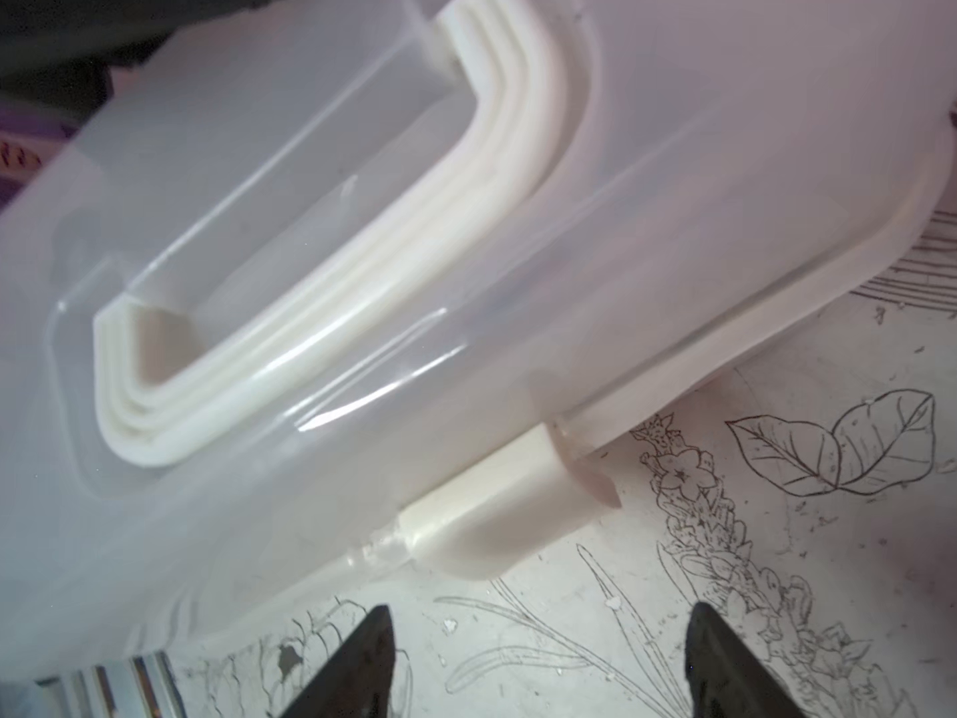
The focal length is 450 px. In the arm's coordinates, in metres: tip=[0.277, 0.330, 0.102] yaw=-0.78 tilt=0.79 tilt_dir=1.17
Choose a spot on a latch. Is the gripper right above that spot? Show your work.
Latch: pixel (505, 509)
Going straight down, the gripper lands at: (623, 572)
Gap right in the image ~ -0.013 m
Gap up in the image ~ 0.024 m
Image right, in the arm's axes = (cos(yaw), sin(yaw)) = (cos(-0.78), sin(-0.78)) = (0.711, -0.703)
Image up, in the arm's axes = (-sin(yaw), cos(yaw)) = (0.703, 0.711)
Move = gap right * image right + gap up * image up = -0.013 * (0.711, -0.703) + 0.024 * (0.703, 0.711) = (0.008, 0.026) m
Target = tip + move = (0.277, 0.330) + (0.008, 0.026) = (0.285, 0.356) m
Distance to move = sqrt(0.008**2 + 0.026**2) = 0.027 m
Lined up (within 0.02 m)? 0.027 >= 0.02, so no
